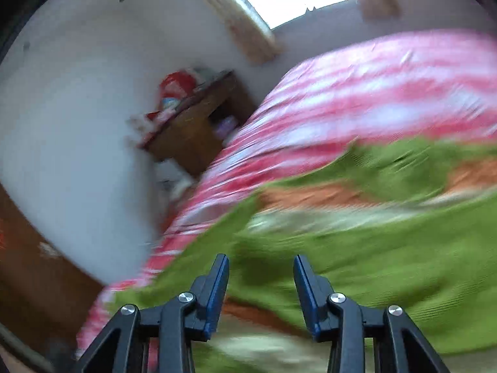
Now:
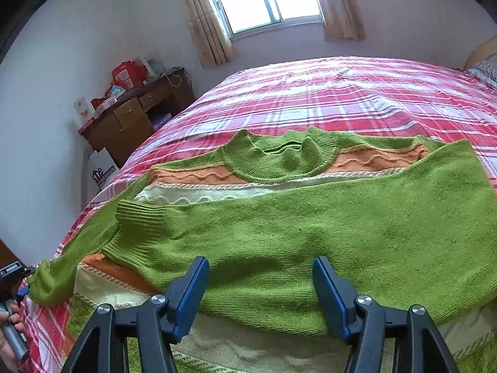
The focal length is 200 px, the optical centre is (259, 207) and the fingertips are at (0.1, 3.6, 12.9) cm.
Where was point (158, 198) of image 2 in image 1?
[284, 226]
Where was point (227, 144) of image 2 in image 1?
[342, 157]
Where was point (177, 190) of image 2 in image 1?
[303, 216]
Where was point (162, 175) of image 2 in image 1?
[278, 197]
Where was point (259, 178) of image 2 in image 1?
[391, 198]
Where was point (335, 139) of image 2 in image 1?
[447, 149]
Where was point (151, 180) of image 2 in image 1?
[265, 203]
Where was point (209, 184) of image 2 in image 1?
[337, 207]
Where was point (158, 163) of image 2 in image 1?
[257, 179]
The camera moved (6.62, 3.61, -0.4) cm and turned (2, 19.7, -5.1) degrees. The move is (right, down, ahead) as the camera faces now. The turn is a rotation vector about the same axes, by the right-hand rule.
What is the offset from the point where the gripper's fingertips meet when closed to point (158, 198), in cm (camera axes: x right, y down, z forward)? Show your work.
Same point in image 1: (284, 226)
Lens distortion: too large to triangulate
Estimated depth ≈ 20.3 cm
Right of the camera ≈ -11.3 cm
Down from the camera ≈ -1.1 cm
From the fingertips = (right, down, depth) - fingertips = (-11.3, -1.1, 20.3) - (0.1, 3.6, 12.9) = (-11.4, -4.7, 7.4) cm
If I closed now, would that point be between the fingertips? no
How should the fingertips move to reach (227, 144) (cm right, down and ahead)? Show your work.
Same point in image 1: (342, 157)
Lens distortion: too large to triangulate
Estimated depth ≈ 25.2 cm
Right of the camera ≈ -4.3 cm
Down from the camera ≈ -8.3 cm
From the fingertips = (right, down, depth) - fingertips = (-4.3, -8.3, 25.2) - (0.1, 3.6, 12.9) = (-4.4, -11.9, 12.3) cm
If I closed now, would that point be between the fingertips? no
